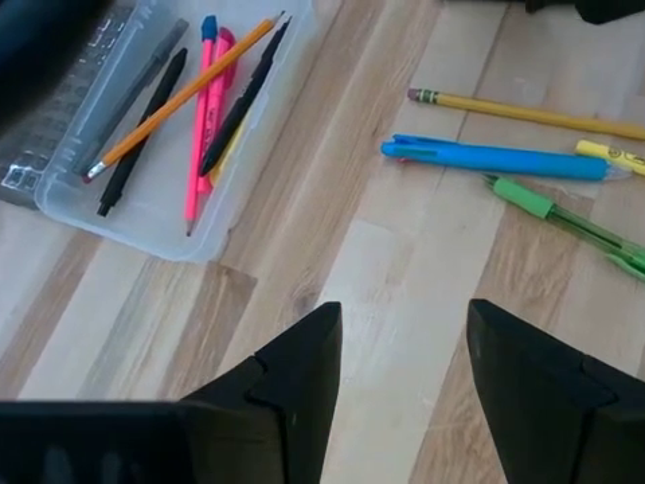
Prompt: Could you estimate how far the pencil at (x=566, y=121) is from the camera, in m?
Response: 0.253 m

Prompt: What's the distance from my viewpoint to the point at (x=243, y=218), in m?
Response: 0.307 m

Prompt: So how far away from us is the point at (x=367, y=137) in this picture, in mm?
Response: 297 mm

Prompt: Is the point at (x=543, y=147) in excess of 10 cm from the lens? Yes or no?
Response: yes

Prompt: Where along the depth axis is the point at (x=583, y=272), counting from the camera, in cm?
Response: 22.9 cm

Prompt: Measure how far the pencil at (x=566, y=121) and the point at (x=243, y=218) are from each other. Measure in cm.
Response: 21.8 cm

